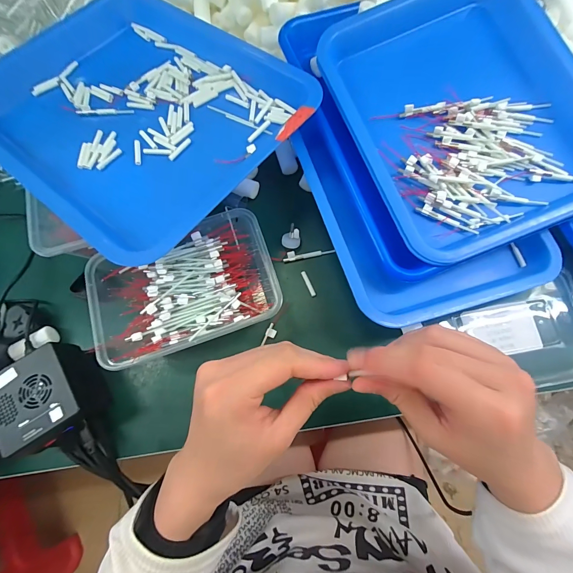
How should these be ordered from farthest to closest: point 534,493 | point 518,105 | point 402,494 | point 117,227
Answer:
point 402,494 → point 518,105 → point 117,227 → point 534,493

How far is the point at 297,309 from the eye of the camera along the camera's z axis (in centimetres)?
33.6

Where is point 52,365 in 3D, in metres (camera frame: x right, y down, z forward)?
(-0.213, 0.073, 0.291)

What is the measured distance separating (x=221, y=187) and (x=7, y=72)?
1.005 feet

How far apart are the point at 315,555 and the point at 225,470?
0.237 meters

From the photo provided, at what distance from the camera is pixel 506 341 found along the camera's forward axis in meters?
0.296

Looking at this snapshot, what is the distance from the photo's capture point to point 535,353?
29.3 cm

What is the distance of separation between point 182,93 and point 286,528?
1.683 feet

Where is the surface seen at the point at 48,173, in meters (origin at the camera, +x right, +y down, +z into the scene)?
(-0.232, -0.110, 0.318)

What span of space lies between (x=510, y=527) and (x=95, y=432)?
0.351m

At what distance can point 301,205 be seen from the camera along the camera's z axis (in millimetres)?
376

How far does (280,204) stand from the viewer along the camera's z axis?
1.243 feet

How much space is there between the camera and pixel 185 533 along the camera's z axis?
0.608ft

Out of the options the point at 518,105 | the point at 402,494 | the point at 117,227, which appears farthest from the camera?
the point at 402,494

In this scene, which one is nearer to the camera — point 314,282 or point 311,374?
point 311,374

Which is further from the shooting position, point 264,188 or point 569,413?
point 569,413

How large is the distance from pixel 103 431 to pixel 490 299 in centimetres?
39.8

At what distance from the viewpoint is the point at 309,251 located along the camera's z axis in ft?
1.165

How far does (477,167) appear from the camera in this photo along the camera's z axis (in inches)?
11.47

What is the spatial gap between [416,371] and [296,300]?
199 millimetres

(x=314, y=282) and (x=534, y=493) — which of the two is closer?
(x=534, y=493)

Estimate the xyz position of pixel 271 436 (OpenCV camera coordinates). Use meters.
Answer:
(-0.008, 0.085, 0.169)

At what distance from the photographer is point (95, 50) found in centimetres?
40.8
